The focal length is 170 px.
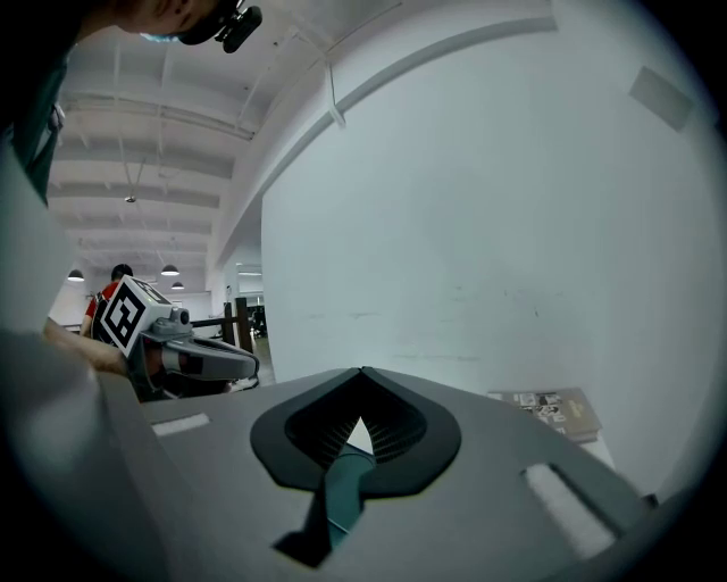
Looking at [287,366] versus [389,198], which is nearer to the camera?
[389,198]

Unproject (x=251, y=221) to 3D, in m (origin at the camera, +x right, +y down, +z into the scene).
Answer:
(-1.298, -0.734, 1.703)

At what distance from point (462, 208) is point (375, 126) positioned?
54.8 cm

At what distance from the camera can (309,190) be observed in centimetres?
85.3

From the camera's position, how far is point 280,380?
1129 millimetres

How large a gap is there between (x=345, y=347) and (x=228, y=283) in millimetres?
4084

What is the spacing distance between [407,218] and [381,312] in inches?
12.92

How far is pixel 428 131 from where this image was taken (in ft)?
1.515

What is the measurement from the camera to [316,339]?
82.7 centimetres

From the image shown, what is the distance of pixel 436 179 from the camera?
46.5 cm

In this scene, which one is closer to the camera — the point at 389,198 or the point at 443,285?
the point at 443,285

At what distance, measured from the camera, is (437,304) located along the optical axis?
482 millimetres

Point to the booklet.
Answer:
[557,408]

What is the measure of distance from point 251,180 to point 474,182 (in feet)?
6.596

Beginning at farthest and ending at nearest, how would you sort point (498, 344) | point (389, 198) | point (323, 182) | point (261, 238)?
1. point (261, 238)
2. point (323, 182)
3. point (389, 198)
4. point (498, 344)

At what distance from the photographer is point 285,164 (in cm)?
102.3

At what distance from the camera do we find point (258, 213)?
5.176 feet

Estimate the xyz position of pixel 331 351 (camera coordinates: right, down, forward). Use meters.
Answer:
(-0.157, 0.311, 0.763)
